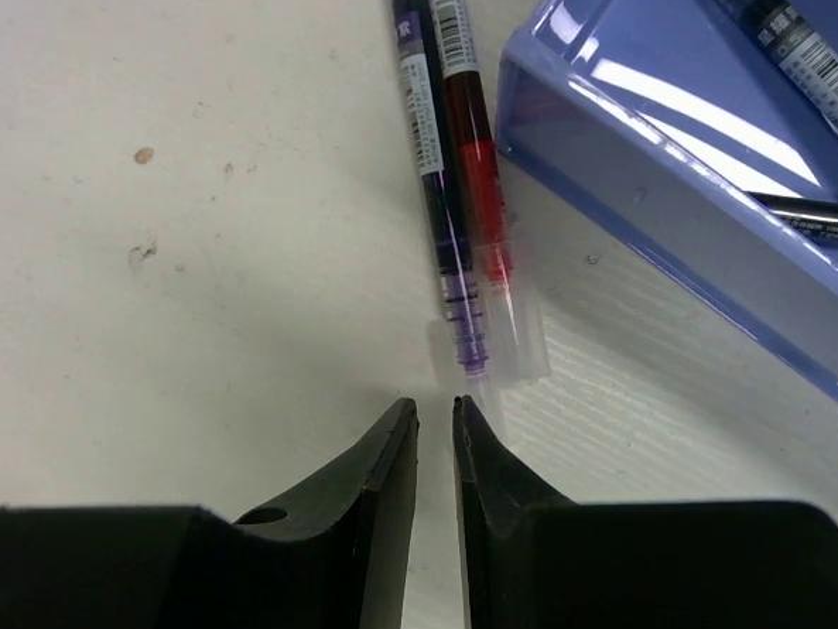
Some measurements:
1. how far forward along the gripper's pointing direction is the black pen located at (824, 221) relative to the finger tips
Options: 14 mm | 3 mm | 7 mm | 31 mm
31 mm
2. How far ahead along the tool axis is the red pen located at (516, 339) from the TCP (millimeters)? Roughly is fine.
19 mm
3. The black pen located at (824, 221) on the left side of the tool?
Options: Yes | No
No
4. Sideways, where's the red pen located at (516, 339) compared to the fingertips?
Options: 23 mm to the right | 23 mm to the left
23 mm to the right
